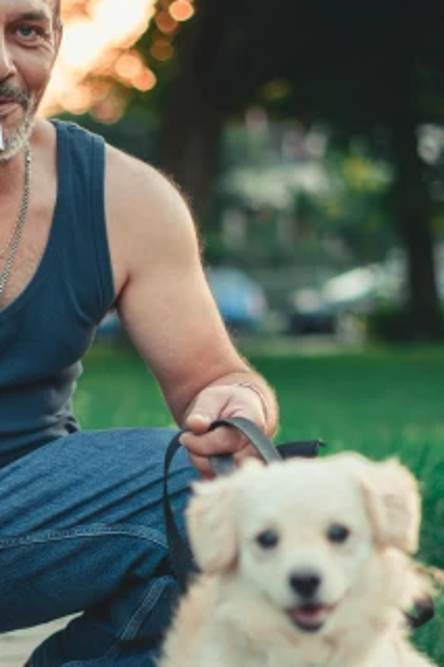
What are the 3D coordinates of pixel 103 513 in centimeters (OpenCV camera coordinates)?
(-26, 40, 384)

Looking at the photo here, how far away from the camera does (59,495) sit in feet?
12.5

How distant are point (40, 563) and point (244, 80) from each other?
1953cm

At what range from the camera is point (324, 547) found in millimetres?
2593

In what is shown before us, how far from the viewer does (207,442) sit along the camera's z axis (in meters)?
3.42

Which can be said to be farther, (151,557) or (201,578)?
(151,557)

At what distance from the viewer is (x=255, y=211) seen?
65.3 metres

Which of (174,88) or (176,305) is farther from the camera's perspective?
(174,88)

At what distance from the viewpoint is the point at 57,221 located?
3.96 metres

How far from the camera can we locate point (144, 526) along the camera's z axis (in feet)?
12.6

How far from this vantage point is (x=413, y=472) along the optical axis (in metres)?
6.32

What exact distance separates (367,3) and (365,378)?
666cm

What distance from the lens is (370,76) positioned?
2842 cm

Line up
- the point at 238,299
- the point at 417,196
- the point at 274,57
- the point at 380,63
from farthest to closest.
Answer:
the point at 238,299, the point at 417,196, the point at 380,63, the point at 274,57

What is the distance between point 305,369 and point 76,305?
1894 cm

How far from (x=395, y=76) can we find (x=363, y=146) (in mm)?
5567

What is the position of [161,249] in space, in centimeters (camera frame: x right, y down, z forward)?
(-14, -19, 400)

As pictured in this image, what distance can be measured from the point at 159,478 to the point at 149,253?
515 millimetres

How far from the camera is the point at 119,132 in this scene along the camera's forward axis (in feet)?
150

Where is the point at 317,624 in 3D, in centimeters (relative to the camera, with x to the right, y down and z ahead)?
(14, 43, 259)

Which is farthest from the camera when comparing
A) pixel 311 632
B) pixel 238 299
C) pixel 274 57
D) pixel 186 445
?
pixel 238 299

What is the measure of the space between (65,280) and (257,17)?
18.6 m

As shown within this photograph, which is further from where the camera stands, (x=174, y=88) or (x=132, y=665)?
(x=174, y=88)
